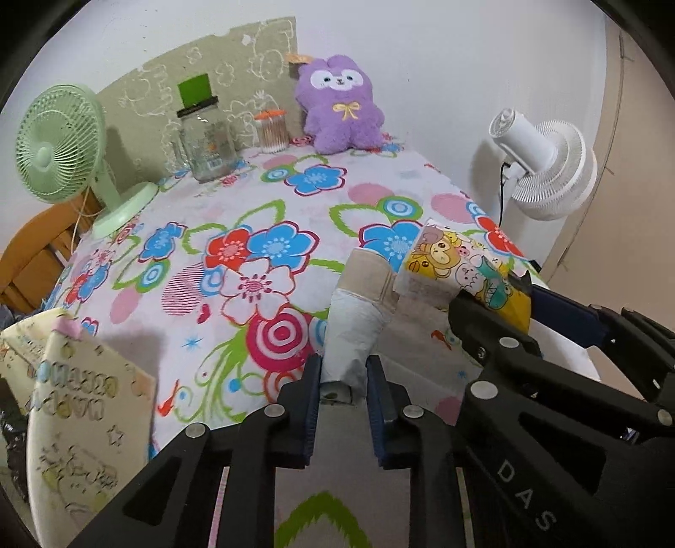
Looking at the spot at (404, 77) and the spot at (201, 106), the one further back is the spot at (404, 77).
Looking at the spot at (448, 414) and the spot at (398, 140), the one further back is the spot at (398, 140).
Looking at the spot at (514, 154) and the spot at (347, 190), the one further back is the spot at (514, 154).
The spot at (398, 206) is at a depth of 26.7 cm.
